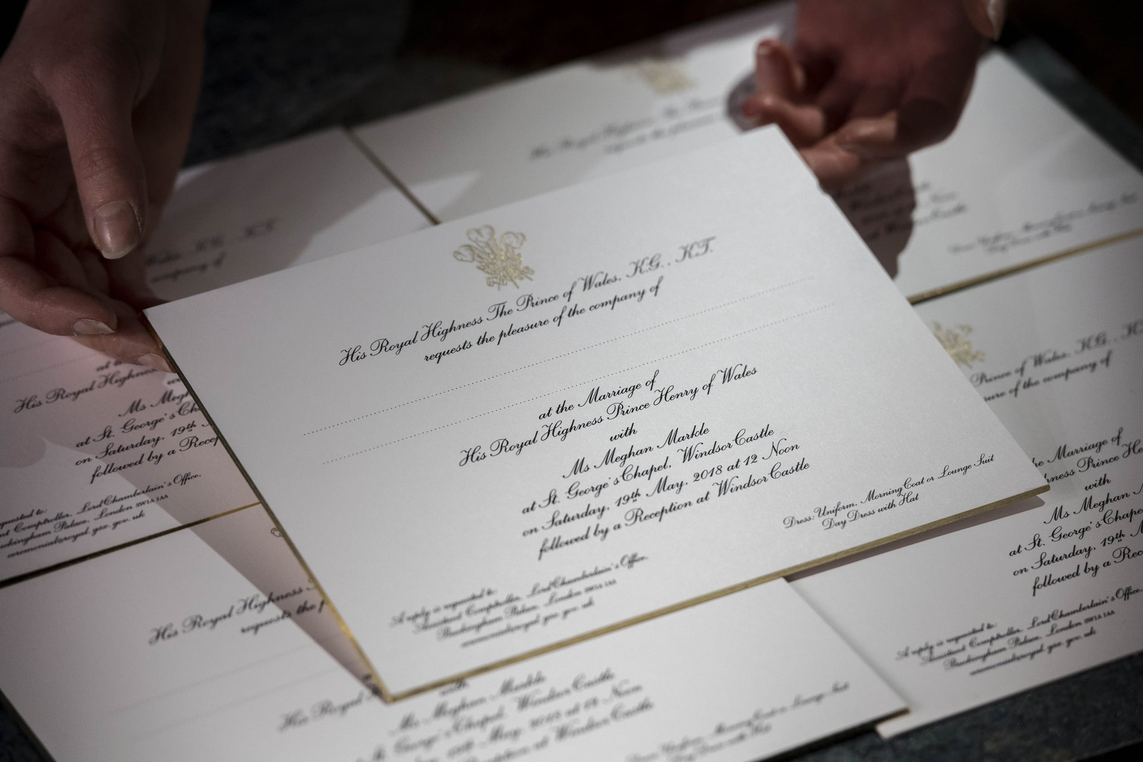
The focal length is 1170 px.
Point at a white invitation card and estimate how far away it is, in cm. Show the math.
Pixel: (585, 410)
Endpoints: (229, 445), (956, 376)
Span in the image = √((956 − 229)² + (445 − 376)²) = 730 px
Real span ≈ 19.5 cm
Distance from the camera = focal length × real span ÷ span in the image = 1170 × 19.5 ÷ 730 = 31.3 cm
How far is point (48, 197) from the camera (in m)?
0.368
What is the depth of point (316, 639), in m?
0.307
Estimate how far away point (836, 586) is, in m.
0.306
